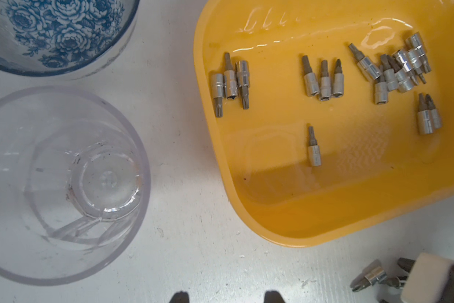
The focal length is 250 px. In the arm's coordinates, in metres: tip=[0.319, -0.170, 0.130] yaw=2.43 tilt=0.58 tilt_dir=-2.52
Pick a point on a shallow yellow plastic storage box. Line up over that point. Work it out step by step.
Shallow yellow plastic storage box: at (280, 14)
Spot straight below the gripper: (184, 228)
Offset right in the image ≈ 0.075 m
Offset up in the image ≈ 0.164 m
Image right, in the arm's axes = (cos(yaw), sin(yaw)) = (cos(2.43), sin(2.43)) = (-0.757, 0.653)
Image up, in the arm's axes = (-sin(yaw), cos(yaw)) = (-0.653, -0.757)
Move = offset right · image right + offset up · image up = 0.075 · (-0.757, 0.653) + 0.164 · (-0.653, -0.757) = (-0.164, -0.075) m
Goal = tip + move = (0.319, -0.170) + (-0.164, -0.075) = (0.155, -0.245) m
Distance to move = √((-0.164)² + (-0.075)²) = 0.180 m
Lined up already (within 0.02 m)? 0.180 ≥ 0.02, so no
